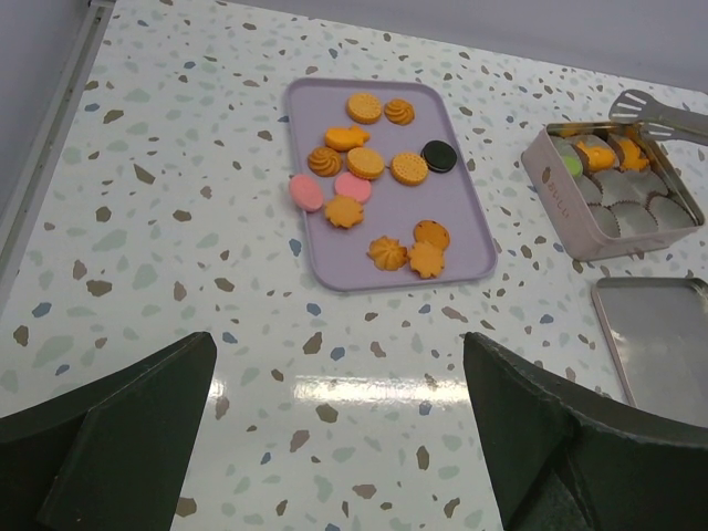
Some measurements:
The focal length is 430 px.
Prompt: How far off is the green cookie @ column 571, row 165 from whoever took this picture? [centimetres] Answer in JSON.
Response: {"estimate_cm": 58.3}

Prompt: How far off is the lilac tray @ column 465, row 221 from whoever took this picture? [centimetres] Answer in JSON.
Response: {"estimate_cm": 53.1}

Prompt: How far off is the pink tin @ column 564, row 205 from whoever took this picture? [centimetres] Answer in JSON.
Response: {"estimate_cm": 54.0}

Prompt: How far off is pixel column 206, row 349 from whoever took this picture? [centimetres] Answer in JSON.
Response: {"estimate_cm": 13.9}

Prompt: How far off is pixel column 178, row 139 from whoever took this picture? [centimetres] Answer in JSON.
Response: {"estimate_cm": 49.5}

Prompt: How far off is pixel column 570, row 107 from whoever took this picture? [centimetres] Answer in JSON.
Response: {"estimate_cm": 68.6}

